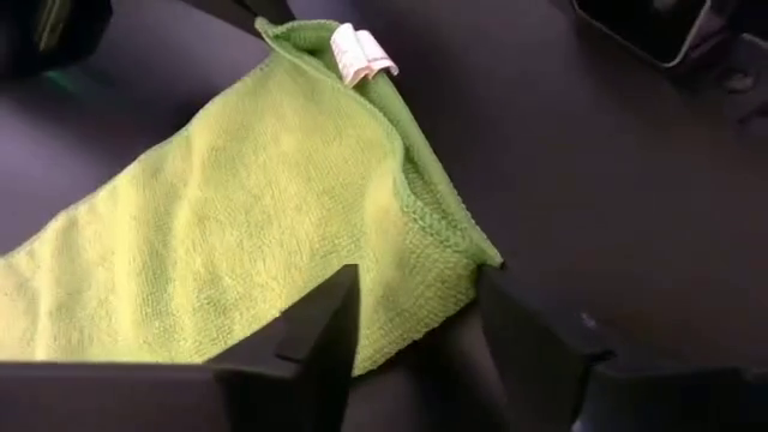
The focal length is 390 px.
**Question:** What's the depth to the towel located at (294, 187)?
**Answer:** Roughly 5.9 inches.

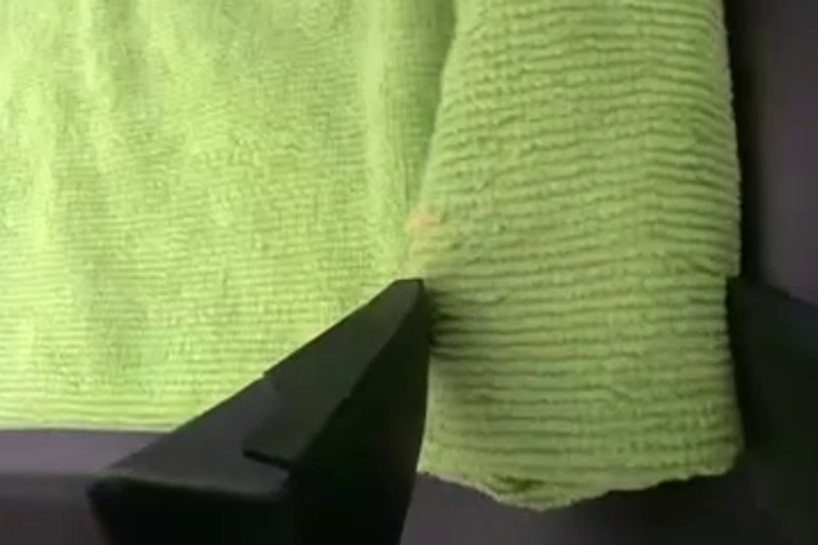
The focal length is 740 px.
**Question:** What's the depth to the towel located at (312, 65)?
**Answer:** Roughly 6.3 inches.

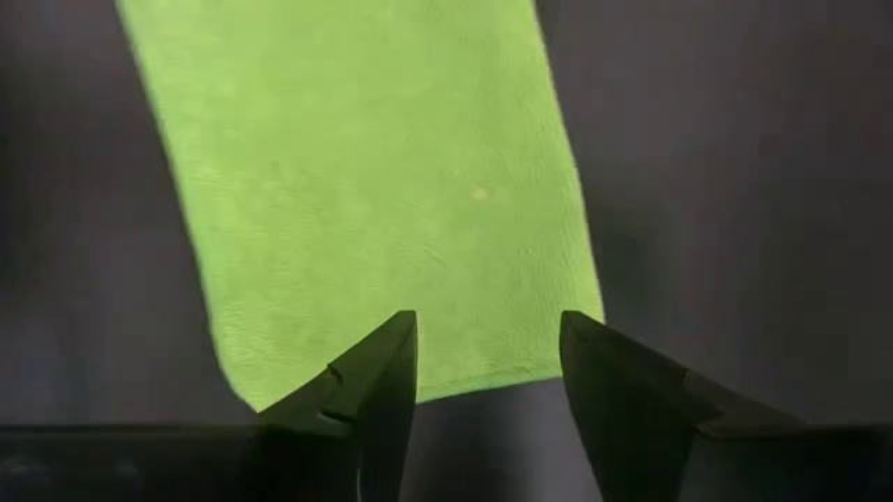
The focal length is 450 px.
**Question:** What's the depth to the towel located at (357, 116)?
**Answer:** Roughly 6.7 inches.

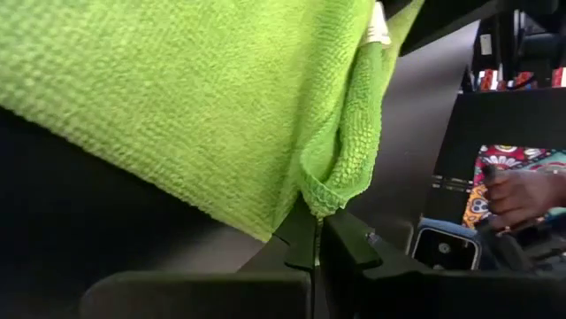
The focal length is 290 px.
**Question:** What's the depth to the white tag located at (378, 31)?
**Answer:** Roughly 5.0 inches.

